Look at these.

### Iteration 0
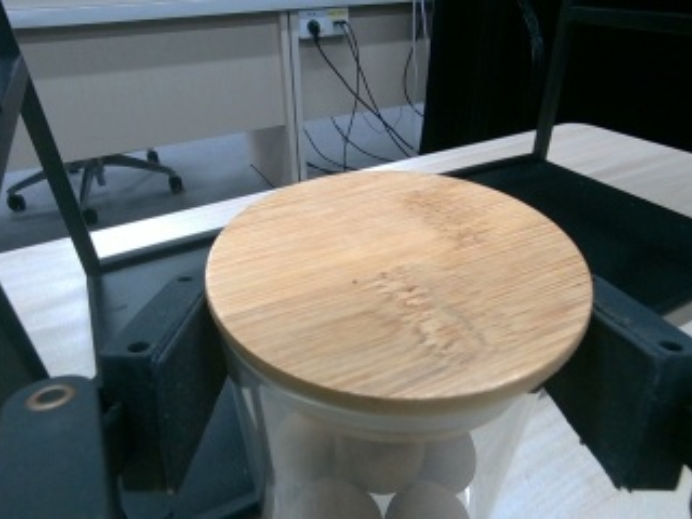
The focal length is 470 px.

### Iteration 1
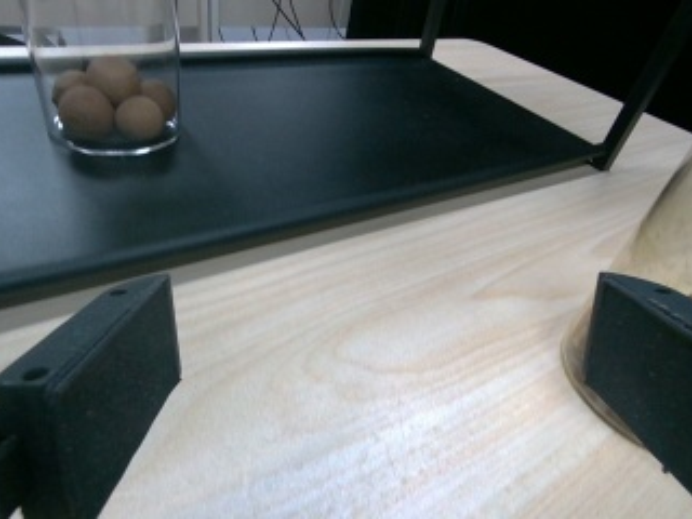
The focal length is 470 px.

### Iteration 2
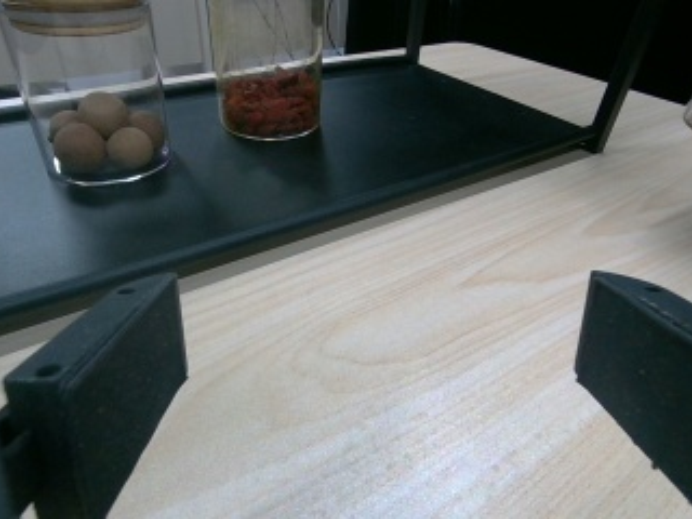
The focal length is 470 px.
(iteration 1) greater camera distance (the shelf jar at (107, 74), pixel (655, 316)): shelf jar at (107, 74)
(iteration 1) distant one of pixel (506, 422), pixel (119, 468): pixel (506, 422)
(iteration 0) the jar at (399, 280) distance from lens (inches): 2.9
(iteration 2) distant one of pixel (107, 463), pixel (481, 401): pixel (481, 401)
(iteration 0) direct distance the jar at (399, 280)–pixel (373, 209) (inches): 0.9
